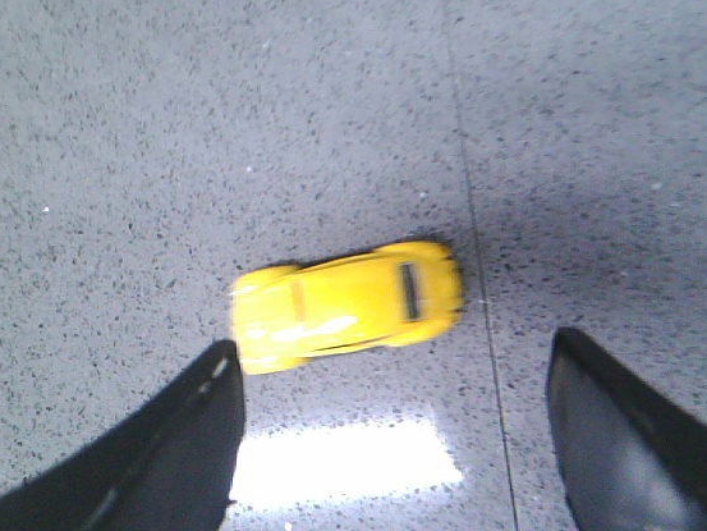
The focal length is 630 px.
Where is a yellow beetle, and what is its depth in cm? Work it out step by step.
Position in the image: (394, 294)
Endpoints: (233, 327), (459, 282)
Apparent size = √((459 − 233)² + (327 − 282)²) = 230 px
Physical size ≈ 10.6 cm
Distance = focal length × physical size / apparent size = 630 × 10.6 / 230 = 29.0 cm
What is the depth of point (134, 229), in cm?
32.5
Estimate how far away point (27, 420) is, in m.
0.314
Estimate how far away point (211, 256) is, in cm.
32.0
